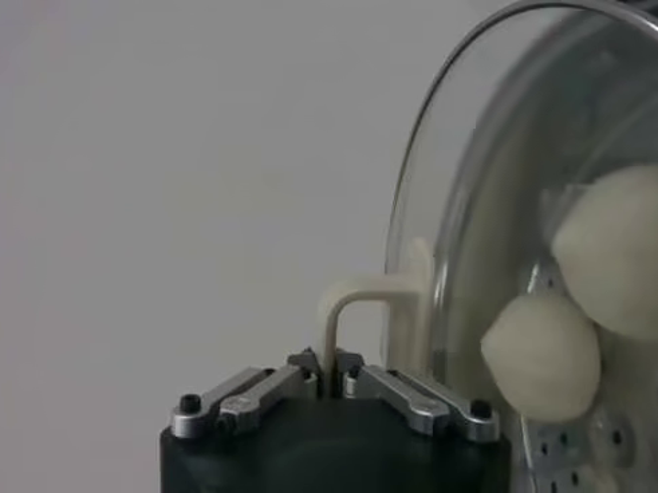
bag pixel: No bag visible.
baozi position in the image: 543,355
